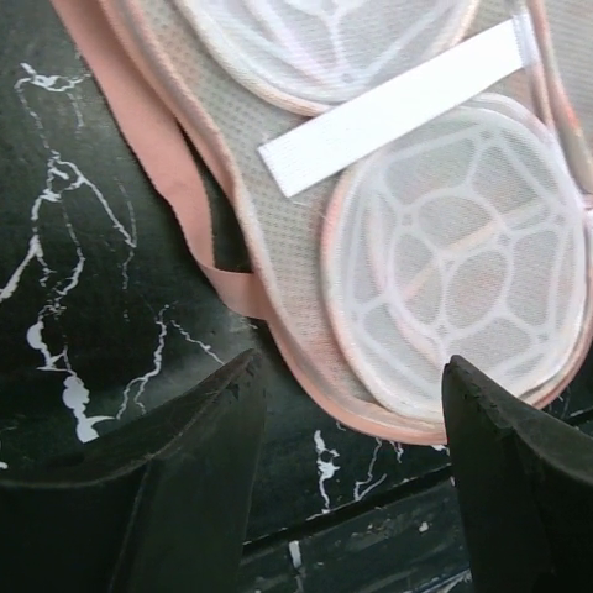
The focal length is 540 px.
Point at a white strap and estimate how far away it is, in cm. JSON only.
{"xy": [336, 138], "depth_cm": 21.3}
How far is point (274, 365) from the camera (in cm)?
23.7
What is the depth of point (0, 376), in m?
0.19
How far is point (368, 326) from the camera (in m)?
0.24
